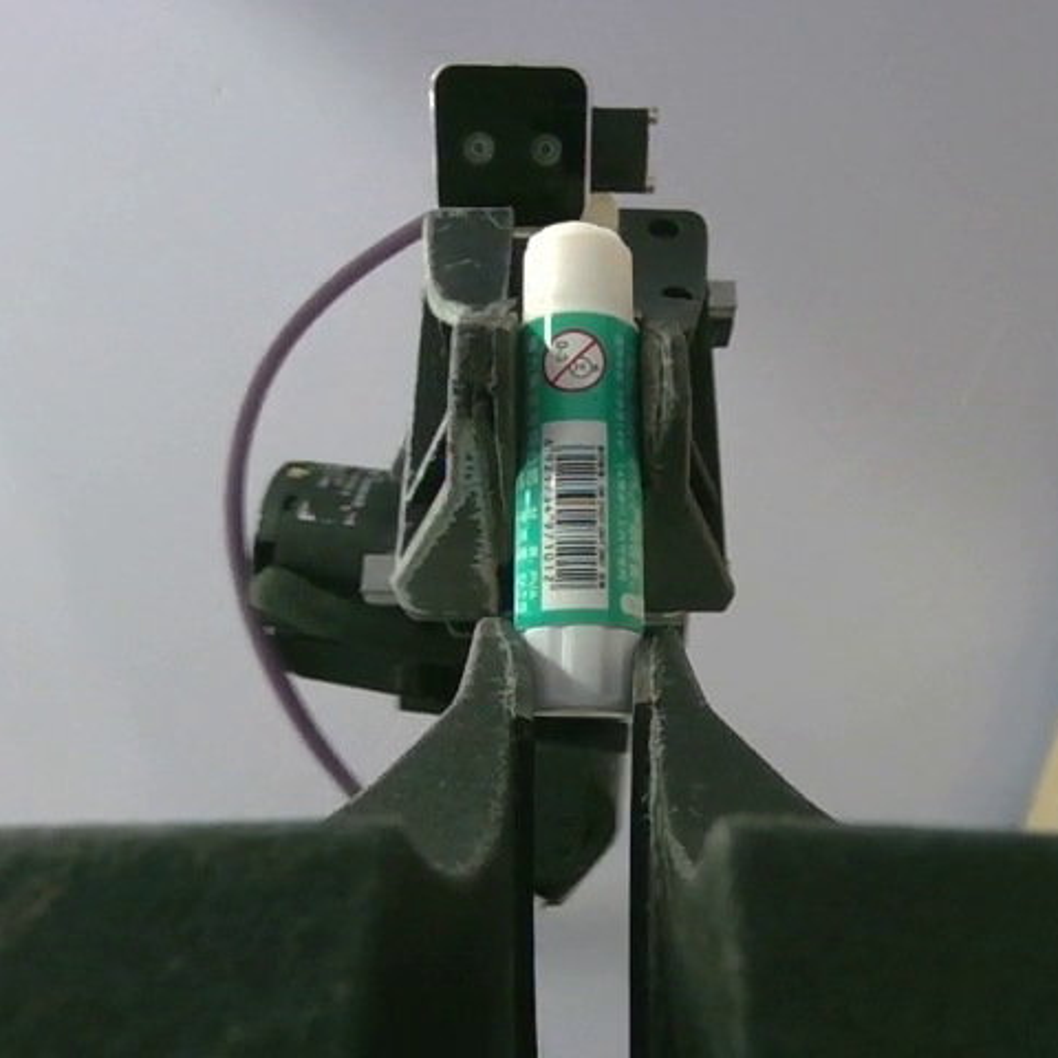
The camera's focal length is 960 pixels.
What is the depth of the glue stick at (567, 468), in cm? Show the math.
True size ≈ 1.7 cm
Edges: (521, 468), (638, 468)
Apparent size = 638 − 521 = 117 px
Distance from the camera = focal length × true size / apparent size = 960 × 1.7 / 117 = 13.9 cm
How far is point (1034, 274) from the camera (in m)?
0.673
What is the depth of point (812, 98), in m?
0.655
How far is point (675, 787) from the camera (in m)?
0.093
